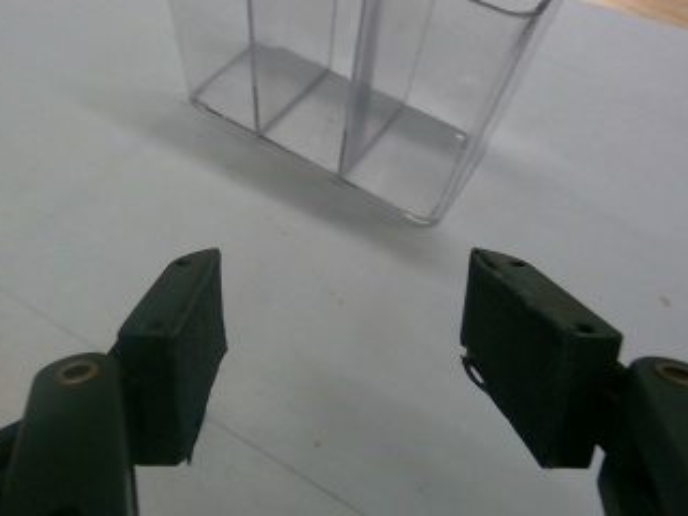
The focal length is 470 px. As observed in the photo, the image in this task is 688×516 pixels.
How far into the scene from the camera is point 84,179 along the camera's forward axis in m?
0.180

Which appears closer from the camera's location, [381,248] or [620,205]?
[381,248]

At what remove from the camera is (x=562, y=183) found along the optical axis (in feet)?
0.677

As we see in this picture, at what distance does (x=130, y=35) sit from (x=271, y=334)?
18.2cm

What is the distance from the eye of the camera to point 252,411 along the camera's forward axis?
141 millimetres

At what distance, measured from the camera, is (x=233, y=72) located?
193 millimetres

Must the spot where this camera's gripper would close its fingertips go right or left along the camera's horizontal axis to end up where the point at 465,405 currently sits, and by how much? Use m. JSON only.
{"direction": "right", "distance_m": 0.039}

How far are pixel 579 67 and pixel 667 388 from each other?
0.762 ft

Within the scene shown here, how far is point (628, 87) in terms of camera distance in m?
0.247

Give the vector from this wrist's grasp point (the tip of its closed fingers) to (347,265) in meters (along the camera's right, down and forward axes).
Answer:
(0.002, -0.004, 0.060)

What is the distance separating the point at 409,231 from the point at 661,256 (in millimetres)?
98

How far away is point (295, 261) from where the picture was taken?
171mm

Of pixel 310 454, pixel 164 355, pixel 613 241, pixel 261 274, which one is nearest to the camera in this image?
pixel 164 355

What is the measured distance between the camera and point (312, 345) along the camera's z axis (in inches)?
6.11

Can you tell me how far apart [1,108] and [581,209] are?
0.255 meters

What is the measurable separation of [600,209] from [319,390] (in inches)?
5.48

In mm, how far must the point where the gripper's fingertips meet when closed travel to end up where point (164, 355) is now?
53

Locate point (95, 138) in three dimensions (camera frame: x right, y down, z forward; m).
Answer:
(-0.107, -0.051, 0.192)

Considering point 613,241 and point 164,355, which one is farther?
point 613,241

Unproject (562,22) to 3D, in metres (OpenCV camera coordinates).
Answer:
(0.122, -0.132, 0.273)

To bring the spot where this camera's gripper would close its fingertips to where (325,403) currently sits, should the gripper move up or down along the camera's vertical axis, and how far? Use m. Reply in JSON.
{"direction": "down", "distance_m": 0.039}

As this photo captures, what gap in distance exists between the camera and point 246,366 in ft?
0.487

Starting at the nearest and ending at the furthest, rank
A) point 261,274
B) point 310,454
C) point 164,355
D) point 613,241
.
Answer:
point 164,355, point 310,454, point 261,274, point 613,241

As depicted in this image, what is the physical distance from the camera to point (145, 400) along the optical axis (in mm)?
68

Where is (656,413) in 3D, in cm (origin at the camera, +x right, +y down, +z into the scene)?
(3.9, 1.9, 6.1)

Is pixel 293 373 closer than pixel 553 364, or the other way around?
pixel 553 364

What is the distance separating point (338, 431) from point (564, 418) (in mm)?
82
